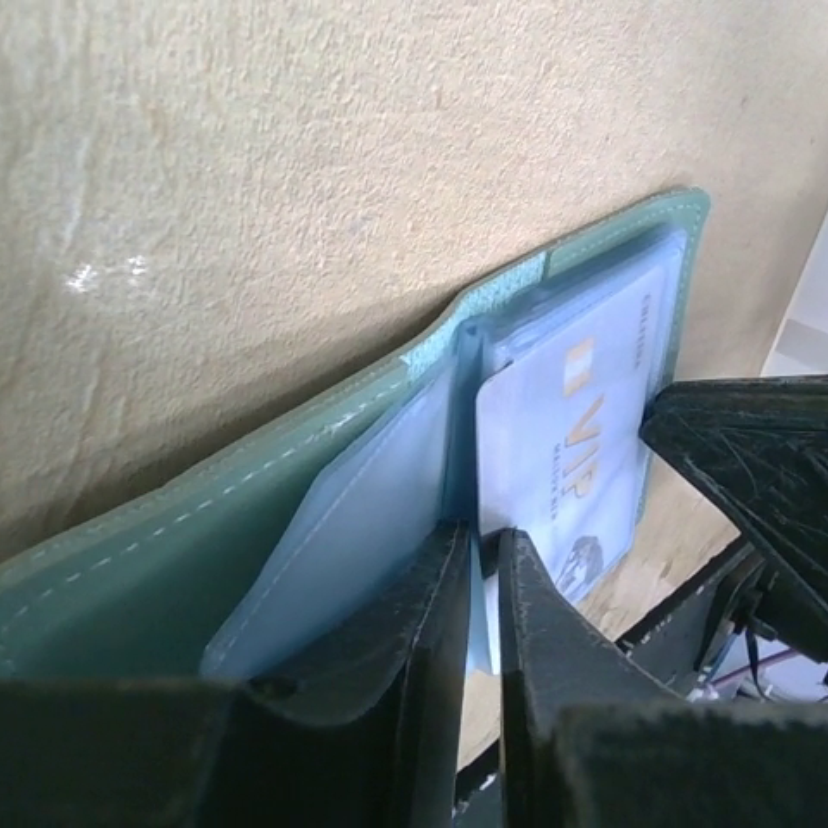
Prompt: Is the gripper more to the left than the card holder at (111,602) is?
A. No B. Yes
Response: A.

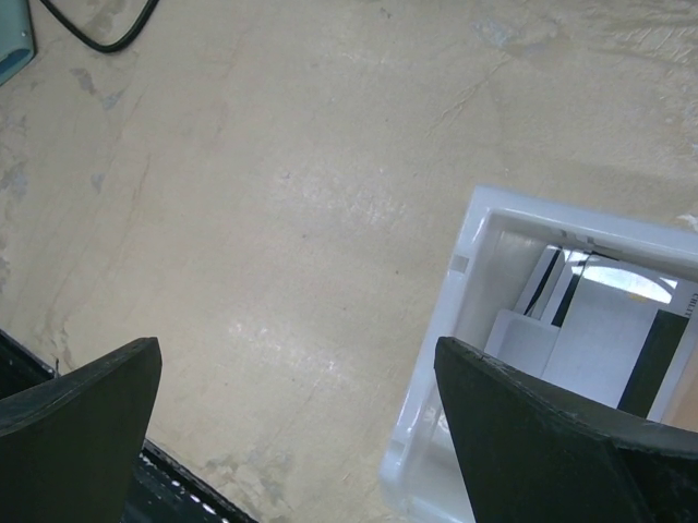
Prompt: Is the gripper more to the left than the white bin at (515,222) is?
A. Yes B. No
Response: A.

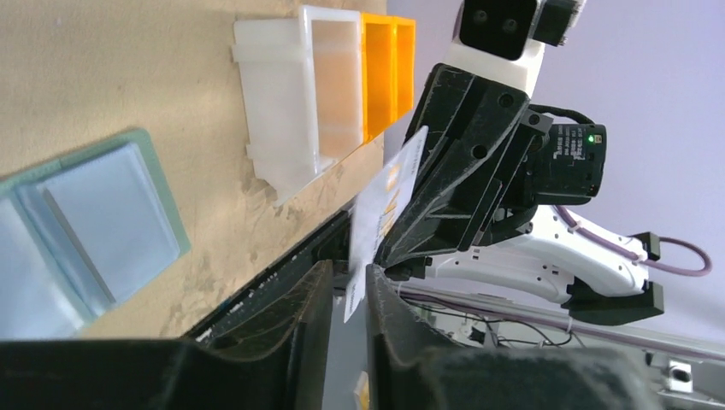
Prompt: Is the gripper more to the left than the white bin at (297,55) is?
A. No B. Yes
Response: A.

